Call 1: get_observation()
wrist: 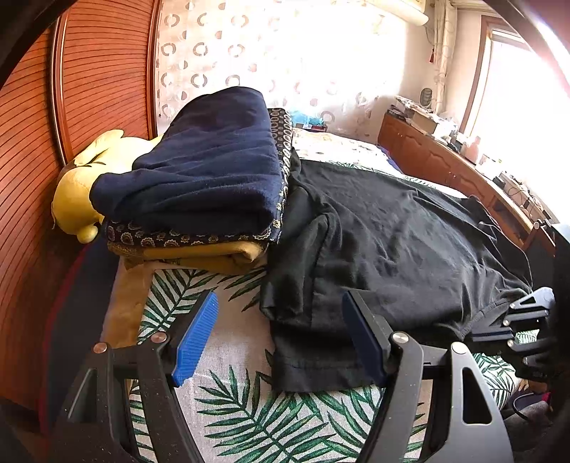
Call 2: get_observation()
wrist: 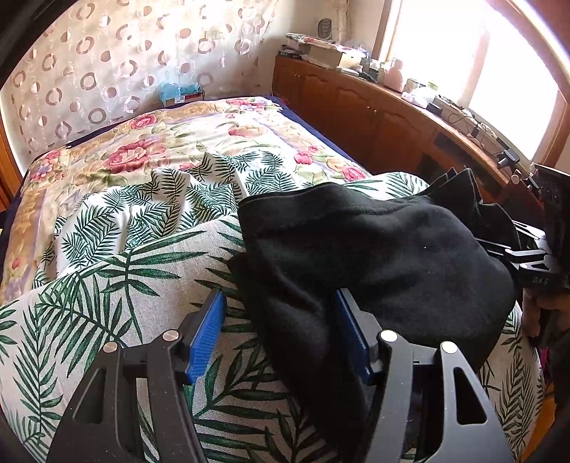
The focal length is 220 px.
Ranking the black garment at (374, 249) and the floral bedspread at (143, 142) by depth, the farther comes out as the floral bedspread.
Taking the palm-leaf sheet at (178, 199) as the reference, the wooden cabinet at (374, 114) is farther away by fifty-six centimetres.
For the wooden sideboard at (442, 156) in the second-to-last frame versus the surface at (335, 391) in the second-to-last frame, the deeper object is the wooden sideboard at (442, 156) in the second-to-last frame.
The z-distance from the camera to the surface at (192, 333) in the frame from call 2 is eight centimetres.
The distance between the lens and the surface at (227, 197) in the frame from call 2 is forty-eight centimetres.
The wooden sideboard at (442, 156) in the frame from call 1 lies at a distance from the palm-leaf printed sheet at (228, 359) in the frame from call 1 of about one hundred eighty-two centimetres.
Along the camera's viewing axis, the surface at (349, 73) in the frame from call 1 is one hundred fifty centimetres out.
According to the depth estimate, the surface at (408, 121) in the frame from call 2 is eighty-nine centimetres from the camera.
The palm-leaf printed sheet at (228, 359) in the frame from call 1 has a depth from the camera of thirteen centimetres.
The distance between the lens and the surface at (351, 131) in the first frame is one hundred ninety-one centimetres.
